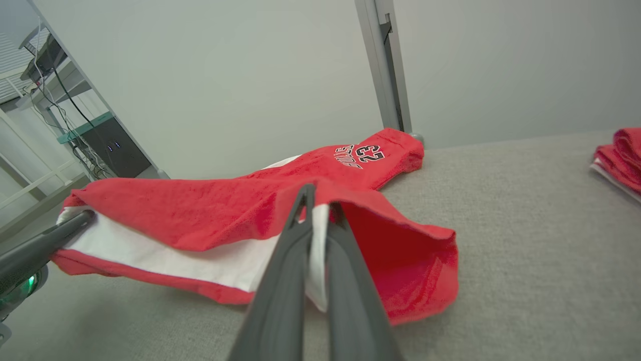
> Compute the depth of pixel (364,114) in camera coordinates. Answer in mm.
Around 592 millimetres.
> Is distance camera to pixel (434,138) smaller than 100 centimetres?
yes
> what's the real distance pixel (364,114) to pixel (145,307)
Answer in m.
Just about 0.535 metres.
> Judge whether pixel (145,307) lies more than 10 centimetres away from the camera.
yes
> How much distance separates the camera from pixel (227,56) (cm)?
Looks like 62.1 centimetres.
